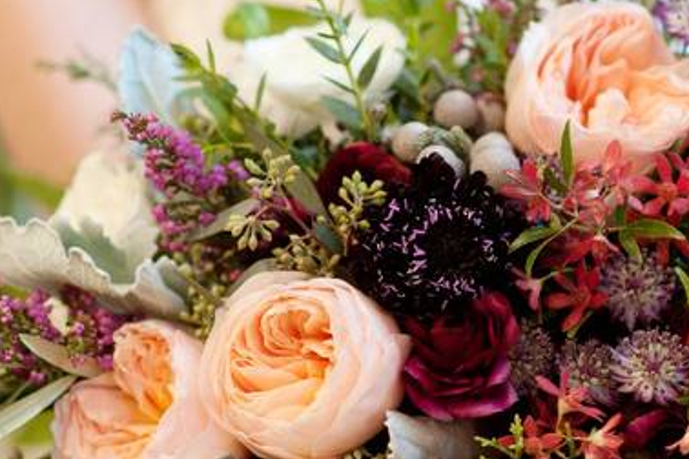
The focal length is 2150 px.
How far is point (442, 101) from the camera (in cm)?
79.4
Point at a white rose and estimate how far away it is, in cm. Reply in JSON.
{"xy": [310, 73], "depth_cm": 79.6}
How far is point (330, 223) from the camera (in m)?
0.759
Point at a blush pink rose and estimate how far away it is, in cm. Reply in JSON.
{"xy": [301, 367], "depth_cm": 72.9}
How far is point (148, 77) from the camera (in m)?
0.829
